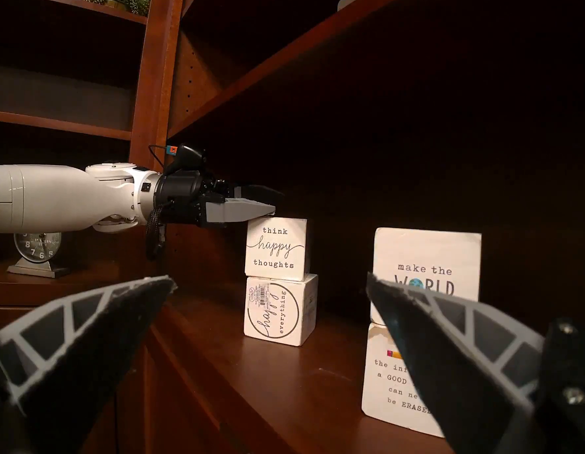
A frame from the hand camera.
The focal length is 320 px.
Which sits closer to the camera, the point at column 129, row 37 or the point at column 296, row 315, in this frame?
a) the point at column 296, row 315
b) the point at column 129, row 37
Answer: a) the point at column 296, row 315
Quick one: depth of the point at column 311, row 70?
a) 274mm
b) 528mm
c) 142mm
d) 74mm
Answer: a) 274mm
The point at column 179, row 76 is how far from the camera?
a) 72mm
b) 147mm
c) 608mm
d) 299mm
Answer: c) 608mm
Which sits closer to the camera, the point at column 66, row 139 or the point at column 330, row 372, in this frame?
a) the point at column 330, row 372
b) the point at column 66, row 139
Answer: a) the point at column 330, row 372
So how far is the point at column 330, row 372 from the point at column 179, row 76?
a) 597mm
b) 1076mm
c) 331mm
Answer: a) 597mm
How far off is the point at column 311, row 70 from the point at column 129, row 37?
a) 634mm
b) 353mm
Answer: a) 634mm
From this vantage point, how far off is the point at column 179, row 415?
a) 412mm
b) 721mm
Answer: a) 412mm
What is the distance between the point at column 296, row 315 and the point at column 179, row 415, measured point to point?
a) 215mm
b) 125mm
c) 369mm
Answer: a) 215mm
